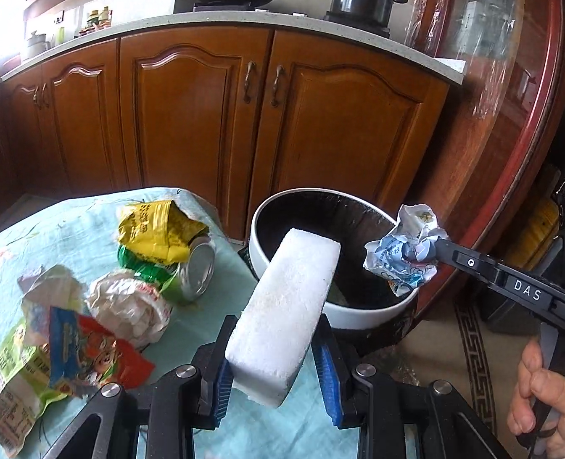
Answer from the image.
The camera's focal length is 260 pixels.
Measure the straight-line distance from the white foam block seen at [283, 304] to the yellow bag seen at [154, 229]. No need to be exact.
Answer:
12cm
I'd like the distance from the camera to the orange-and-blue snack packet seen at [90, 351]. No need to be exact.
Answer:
13cm
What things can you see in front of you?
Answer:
I see crumpled wrappers, a can, a white block in my gripper, a round bin, a light blue cloth, wooden cabinets, and a hand holding a grabber tool.
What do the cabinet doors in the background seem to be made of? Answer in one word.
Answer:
Wood
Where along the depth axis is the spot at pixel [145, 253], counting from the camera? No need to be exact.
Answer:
18cm
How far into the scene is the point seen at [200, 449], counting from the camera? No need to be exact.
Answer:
13cm
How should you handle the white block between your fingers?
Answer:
Hold it with a gentle but steady grip so it isn't dented or dropped.
